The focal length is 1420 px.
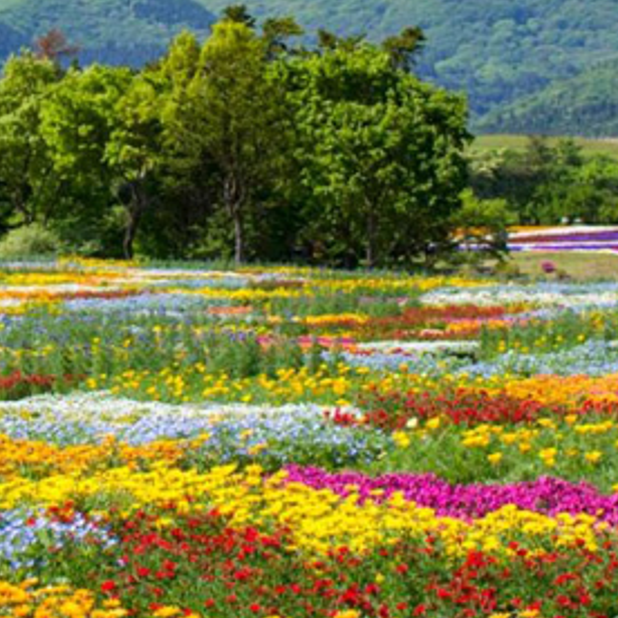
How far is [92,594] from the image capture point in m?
8.84

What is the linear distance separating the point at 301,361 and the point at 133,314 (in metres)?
7.71

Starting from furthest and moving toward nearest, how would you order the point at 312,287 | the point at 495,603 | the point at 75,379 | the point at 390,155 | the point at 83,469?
the point at 390,155 > the point at 312,287 > the point at 75,379 > the point at 83,469 > the point at 495,603

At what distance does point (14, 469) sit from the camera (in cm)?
1308

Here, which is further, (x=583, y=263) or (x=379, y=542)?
(x=583, y=263)

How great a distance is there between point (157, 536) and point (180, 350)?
11.8 metres

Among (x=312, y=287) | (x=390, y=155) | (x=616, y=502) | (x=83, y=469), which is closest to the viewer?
(x=616, y=502)

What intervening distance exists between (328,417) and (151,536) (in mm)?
5528

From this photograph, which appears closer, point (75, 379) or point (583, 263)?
point (75, 379)

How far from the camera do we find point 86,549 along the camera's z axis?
10.1 m

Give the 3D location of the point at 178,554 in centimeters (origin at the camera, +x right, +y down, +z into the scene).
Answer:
(-88, 164, 966)

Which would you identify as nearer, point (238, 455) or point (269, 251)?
point (238, 455)

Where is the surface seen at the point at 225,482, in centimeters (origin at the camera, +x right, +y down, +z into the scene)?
(-72, 148, 1232)

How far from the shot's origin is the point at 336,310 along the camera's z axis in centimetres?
2821

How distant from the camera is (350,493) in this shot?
458 inches

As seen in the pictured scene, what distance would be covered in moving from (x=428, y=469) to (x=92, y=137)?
1579 inches

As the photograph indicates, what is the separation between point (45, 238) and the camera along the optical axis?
51.8 metres

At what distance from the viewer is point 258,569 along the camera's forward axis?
9.28 m

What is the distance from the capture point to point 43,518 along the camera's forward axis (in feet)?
35.3

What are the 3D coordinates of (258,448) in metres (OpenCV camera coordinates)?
(-0.49, 1.34, 13.85)

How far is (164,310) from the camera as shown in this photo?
28215 mm

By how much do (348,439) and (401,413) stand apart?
171 cm

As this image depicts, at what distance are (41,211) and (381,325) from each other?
32429 millimetres
